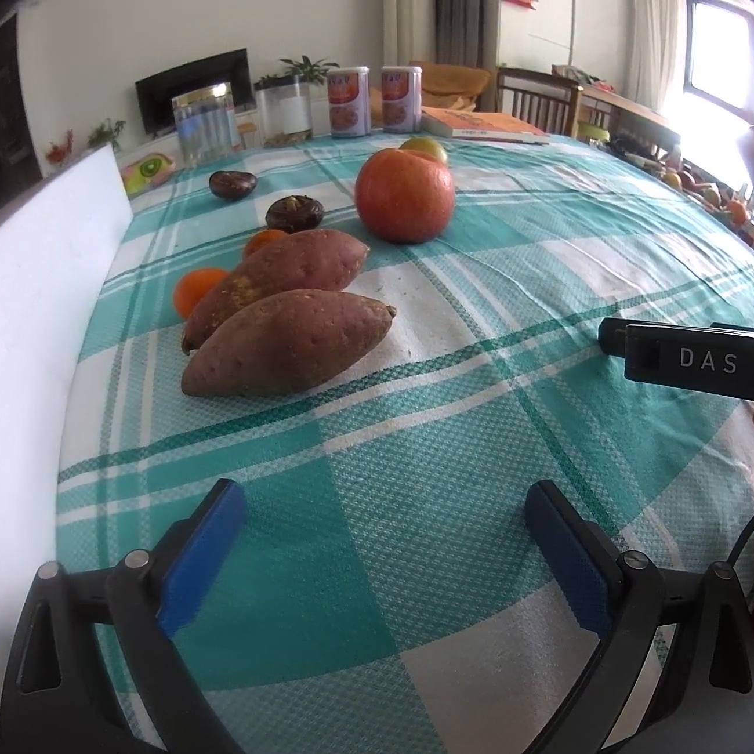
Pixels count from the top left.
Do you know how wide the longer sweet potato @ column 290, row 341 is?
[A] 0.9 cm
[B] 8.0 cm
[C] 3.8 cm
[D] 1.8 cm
C
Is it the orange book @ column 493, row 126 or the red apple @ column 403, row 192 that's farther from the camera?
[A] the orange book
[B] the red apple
A
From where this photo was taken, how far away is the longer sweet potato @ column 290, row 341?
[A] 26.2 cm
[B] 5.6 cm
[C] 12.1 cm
C
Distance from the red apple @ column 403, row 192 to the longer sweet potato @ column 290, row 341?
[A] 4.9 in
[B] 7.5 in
A
